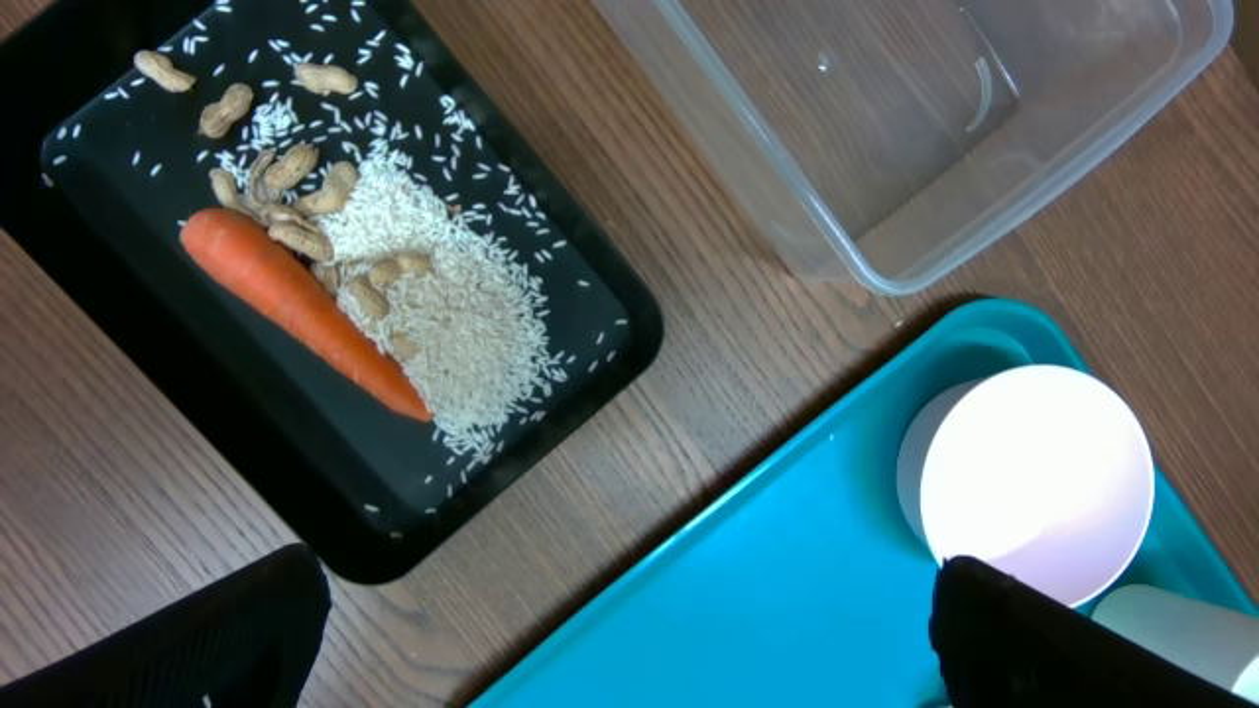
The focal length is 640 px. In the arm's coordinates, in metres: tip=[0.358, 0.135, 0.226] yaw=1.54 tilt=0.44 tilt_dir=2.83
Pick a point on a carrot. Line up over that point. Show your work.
Carrot: pixel (242, 258)
Spot straight below the gripper: (571, 407)
Offset right in the image ≈ -0.144 m
Offset up in the image ≈ 0.069 m
Image right, in the arm's axes = (cos(yaw), sin(yaw)) = (cos(1.54), sin(1.54)) = (0.031, 1.000)
Image up, in the arm's axes = (-sin(yaw), cos(yaw)) = (-1.000, 0.031)
Move = offset right × image right + offset up × image up = -0.144 × (0.031, 1.000) + 0.069 × (-1.000, 0.031) = (-0.073, -0.142) m
New position = tip + move = (0.358, 0.135) + (-0.073, -0.142) = (0.285, -0.007) m
Distance to move = √((-0.073)² + (-0.142)²) = 0.160 m
Lined up to begin with (within 0.02 m)? 0.160 ≥ 0.02, so no
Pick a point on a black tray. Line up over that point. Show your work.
Black tray: pixel (221, 366)
Spot straight below the gripper: (571, 407)
Offset right in the image ≈ -0.167 m
Offset up in the image ≈ 0.020 m
Image right, in the arm's axes = (cos(yaw), sin(yaw)) = (cos(1.54), sin(1.54)) = (0.031, 1.000)
Image up, in the arm's axes = (-sin(yaw), cos(yaw)) = (-1.000, 0.031)
Move = offset right × image right + offset up × image up = -0.167 × (0.031, 1.000) + 0.020 × (-1.000, 0.031) = (-0.025, -0.166) m
New position = tip + move = (0.358, 0.135) + (-0.025, -0.166) = (0.333, -0.031) m
Distance to move = √((-0.025)² + (-0.166)²) = 0.168 m
Lined up to begin with (within 0.02 m)? 0.168 ≥ 0.02, so no
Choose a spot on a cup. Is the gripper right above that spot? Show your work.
Cup: pixel (1025, 463)
Spot straight below the gripper: (571, 407)
Offset right in the image ≈ 0.237 m
Offset up in the image ≈ -0.030 m
Image right, in the arm's axes = (cos(yaw), sin(yaw)) = (cos(1.54), sin(1.54)) = (0.031, 1.000)
Image up, in the arm's axes = (-sin(yaw), cos(yaw)) = (-1.000, 0.031)
Move = offset right × image right + offset up × image up = 0.237 × (0.031, 1.000) + (-0.030) × (-1.000, 0.031) = (0.037, 0.236) m
New position = tip + move = (0.358, 0.135) + (0.037, 0.236) = (0.395, 0.371) m
Distance to move = √(0.037² + 0.236²) = 0.239 m
Lined up (within 0.02 m)? 0.239 ≥ 0.02, so no
